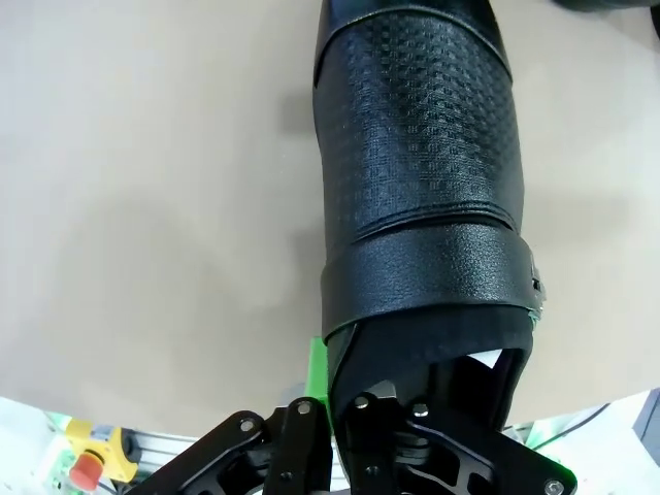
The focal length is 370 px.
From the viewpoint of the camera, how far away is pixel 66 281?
0.182 metres

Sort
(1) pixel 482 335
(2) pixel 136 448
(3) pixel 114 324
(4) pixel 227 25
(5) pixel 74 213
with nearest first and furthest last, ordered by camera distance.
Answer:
(1) pixel 482 335 → (4) pixel 227 25 → (5) pixel 74 213 → (3) pixel 114 324 → (2) pixel 136 448

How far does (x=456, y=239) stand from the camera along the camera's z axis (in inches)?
3.81

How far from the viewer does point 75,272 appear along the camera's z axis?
0.181m

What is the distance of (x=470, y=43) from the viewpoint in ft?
0.367

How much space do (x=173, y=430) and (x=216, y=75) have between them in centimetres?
21.9

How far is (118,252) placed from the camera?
17.8 centimetres

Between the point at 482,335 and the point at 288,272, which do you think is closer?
the point at 482,335

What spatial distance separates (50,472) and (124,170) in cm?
45.0

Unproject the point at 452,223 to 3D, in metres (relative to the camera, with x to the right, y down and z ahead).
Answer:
(0.033, -0.008, 0.100)

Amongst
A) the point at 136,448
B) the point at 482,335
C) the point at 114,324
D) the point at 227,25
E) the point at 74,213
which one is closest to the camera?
the point at 482,335

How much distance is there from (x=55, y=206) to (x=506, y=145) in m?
0.221

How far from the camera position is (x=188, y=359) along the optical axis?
0.658 ft

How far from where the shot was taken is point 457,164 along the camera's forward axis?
0.340 feet

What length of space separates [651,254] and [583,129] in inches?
4.43

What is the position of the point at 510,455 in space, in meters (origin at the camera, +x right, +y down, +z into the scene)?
(0.044, 0.050, 0.075)

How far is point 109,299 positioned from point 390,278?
0.552ft

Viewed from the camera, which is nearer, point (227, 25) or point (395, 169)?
point (395, 169)

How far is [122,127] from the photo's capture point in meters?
0.158

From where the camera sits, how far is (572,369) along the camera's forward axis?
0.219 metres

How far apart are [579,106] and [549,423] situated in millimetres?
407

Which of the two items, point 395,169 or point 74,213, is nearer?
point 395,169

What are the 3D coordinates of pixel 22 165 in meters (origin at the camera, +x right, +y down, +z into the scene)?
(-0.179, -0.051, 0.159)
